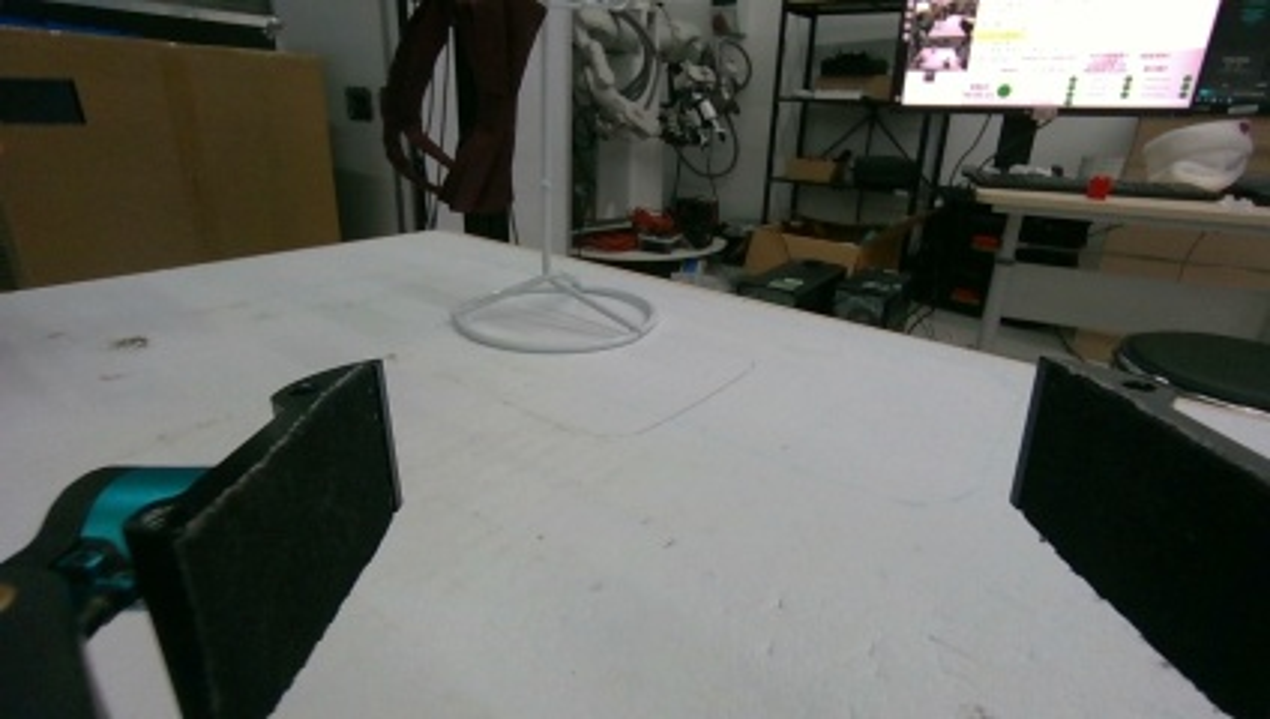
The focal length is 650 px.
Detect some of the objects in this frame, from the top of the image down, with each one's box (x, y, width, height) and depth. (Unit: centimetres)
- monitor: [896, 0, 326, 114]; 149.6 cm
- white metal stand: [452, 0, 204, 354]; 46.0 cm
- cardboard box: [0, 30, 338, 258]; 161.9 cm
- cardboard box: [815, 75, 78, 27]; 286.5 cm
- white helmet: [1144, 120, 111, 72]; 135.3 cm
- cardboard box: [785, 159, 57, 24]; 329.7 cm
- black keyboard: [961, 168, 261, 33]; 140.4 cm
- white desk: [976, 189, 294, 159]; 164.7 cm
- cardboard box: [743, 216, 180, 60]; 248.6 cm
- white desk: [0, 234, 1213, 485]; 24.5 cm
- white desk: [578, 237, 147, 30]; 310.6 cm
- black round stool: [1111, 333, 159, 77]; 92.5 cm

